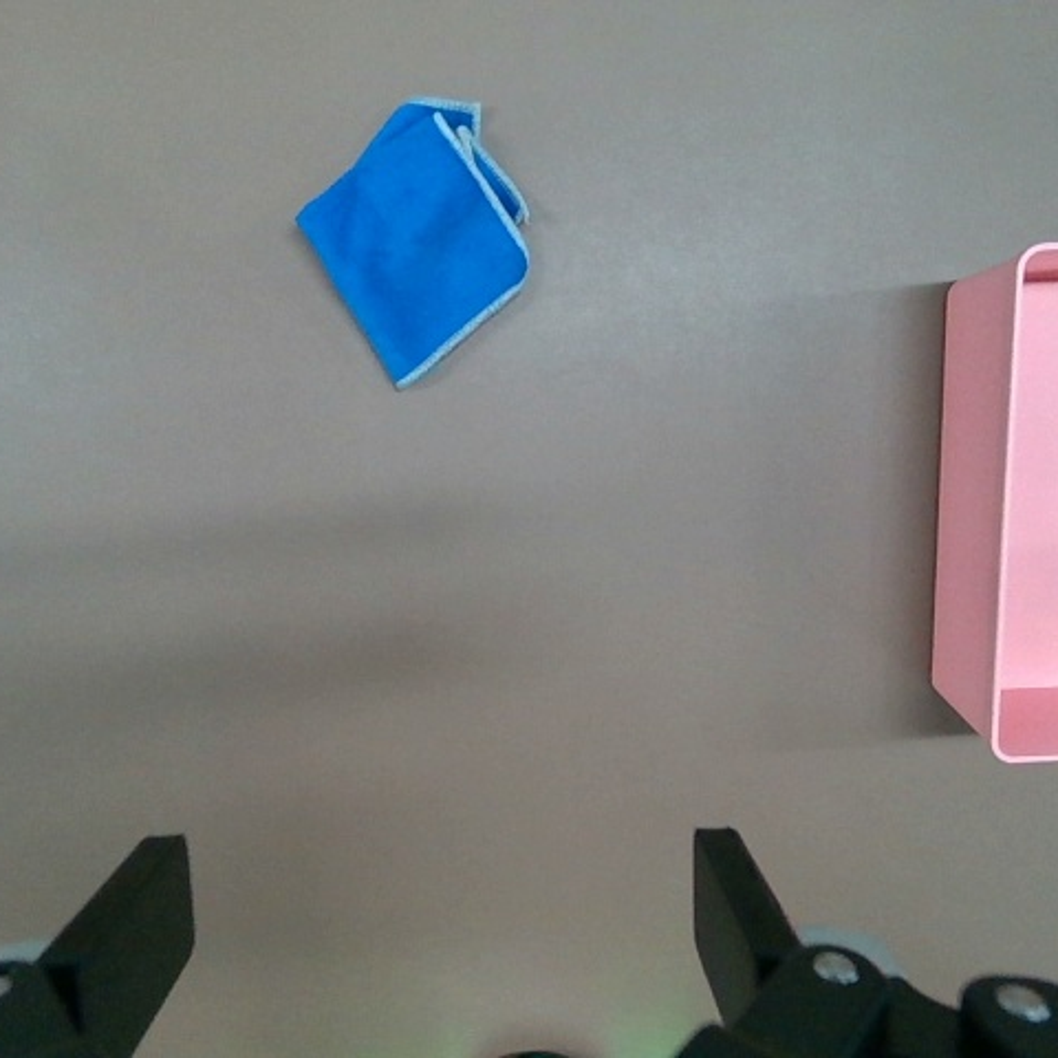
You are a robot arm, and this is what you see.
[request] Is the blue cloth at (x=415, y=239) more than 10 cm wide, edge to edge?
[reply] yes
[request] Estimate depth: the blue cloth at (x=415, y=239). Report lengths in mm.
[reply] 575 mm
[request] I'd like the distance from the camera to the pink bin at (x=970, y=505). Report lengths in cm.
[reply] 56.5 cm
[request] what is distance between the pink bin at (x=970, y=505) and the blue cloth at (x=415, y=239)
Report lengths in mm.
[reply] 413 mm
